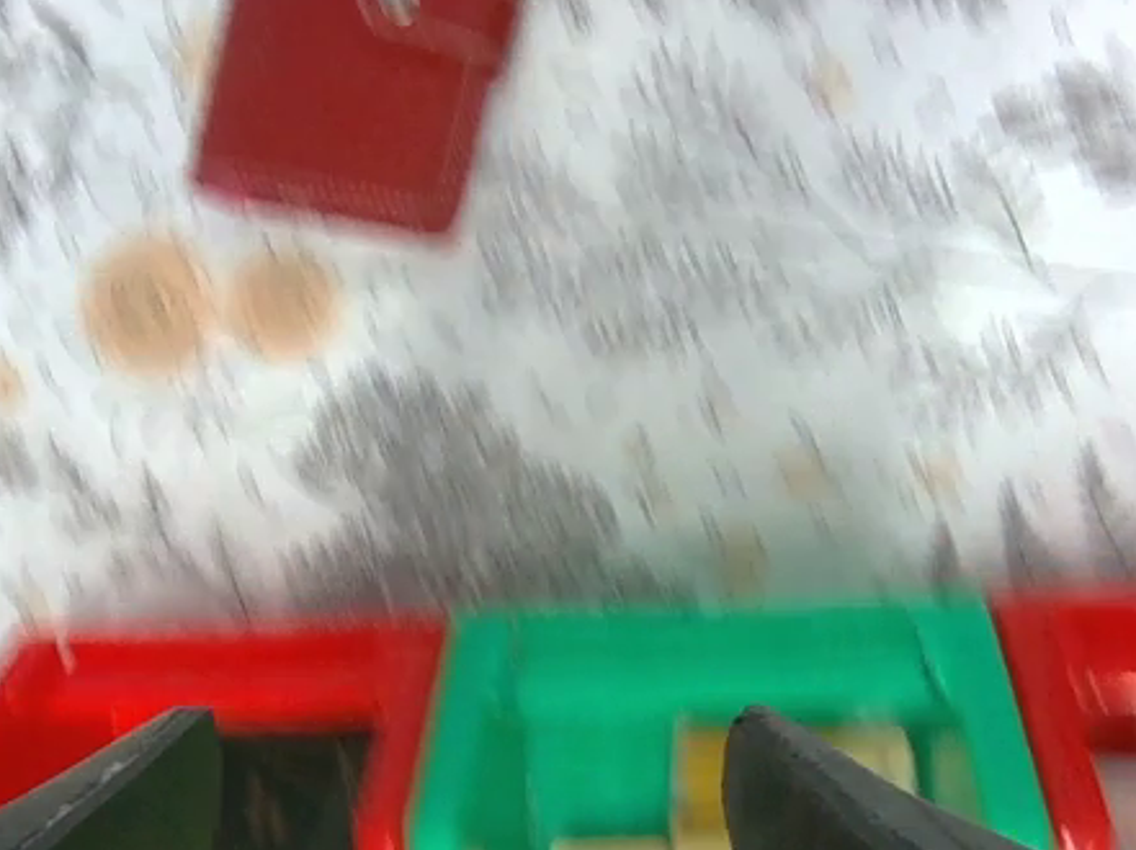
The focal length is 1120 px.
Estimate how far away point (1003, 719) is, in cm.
21.9
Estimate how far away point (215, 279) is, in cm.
31.2
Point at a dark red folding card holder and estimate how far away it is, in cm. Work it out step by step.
Location: (367, 47)
Edges: (220, 53), (484, 101)
Apparent size = sqrt((484 - 220)^2 + (101 - 53)^2) = 268 px
Real size: about 7.1 cm
Distance from the camera = focal length * real size / apparent size = 1120 * 7.1 / 268 = 29.7 cm
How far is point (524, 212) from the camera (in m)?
0.292
